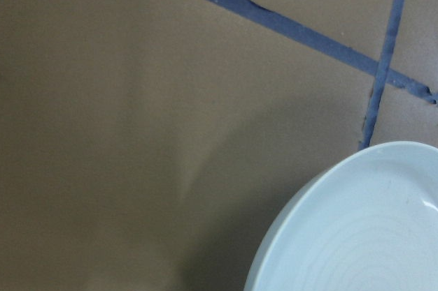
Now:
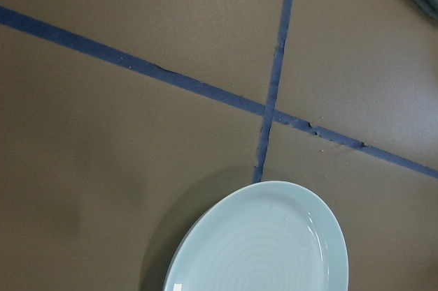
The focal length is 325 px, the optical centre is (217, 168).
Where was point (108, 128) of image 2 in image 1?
[186, 84]
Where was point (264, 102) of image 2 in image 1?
[378, 58]
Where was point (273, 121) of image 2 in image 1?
[387, 84]
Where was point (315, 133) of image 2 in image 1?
[434, 102]
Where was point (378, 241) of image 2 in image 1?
out of view
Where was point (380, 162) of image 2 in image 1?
out of view
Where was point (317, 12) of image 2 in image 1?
out of view
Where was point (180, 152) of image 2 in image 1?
[272, 119]
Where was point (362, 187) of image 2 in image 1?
out of view
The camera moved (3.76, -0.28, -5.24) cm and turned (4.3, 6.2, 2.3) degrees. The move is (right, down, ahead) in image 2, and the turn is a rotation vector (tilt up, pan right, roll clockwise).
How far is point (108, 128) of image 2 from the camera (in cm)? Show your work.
Match in image 1: (186, 84)
Lens distortion: small
Without the rotation = (186, 84) rotated by (-4.3, -6.2, -2.3) degrees = (148, 110)
Parallax in x = 148 − 108 = 40 px
Pixels from centre = 148 − 217 = -69 px
Depth = (focal length × move right − pixels from centre × move ahead) ÷ parallax = (325 × 3.76 − (-69) × (-5.24)) ÷ 40 = (1222 − 361.56) ÷ 40 = 860.44 ÷ 40 = 21.5 cm
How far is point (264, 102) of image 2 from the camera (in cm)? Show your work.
Match in image 1: (378, 58)
Lens distortion: small
Without the rotation = (378, 58) rotated by (-4.3, -6.2, -2.3) degrees = (330, 84)
Parallax in x = 330 − 264 = 66 px
Pixels from centre = 330 − 217 = 113 px
Depth = (focal length × move right − pixels from centre × move ahead) ÷ parallax = (325 × 3.76 − 113 × (-5.24)) ÷ 66 = (1222 − (-592.12)) ÷ 66 = 1814.12 ÷ 66 = 27.5 cm
